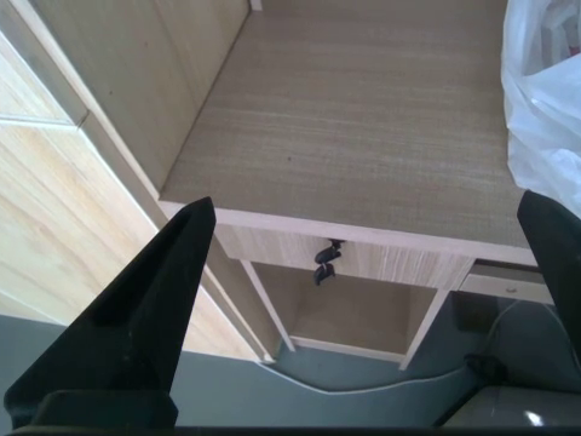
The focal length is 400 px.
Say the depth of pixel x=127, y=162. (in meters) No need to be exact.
0.36 m.

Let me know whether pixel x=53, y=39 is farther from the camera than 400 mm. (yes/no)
no

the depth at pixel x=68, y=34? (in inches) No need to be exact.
11 in or so.

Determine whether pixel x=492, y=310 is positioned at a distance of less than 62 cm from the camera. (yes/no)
no

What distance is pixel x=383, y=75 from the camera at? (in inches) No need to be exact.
Its depth is about 18 in.

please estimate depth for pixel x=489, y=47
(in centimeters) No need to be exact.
That's 47 cm.

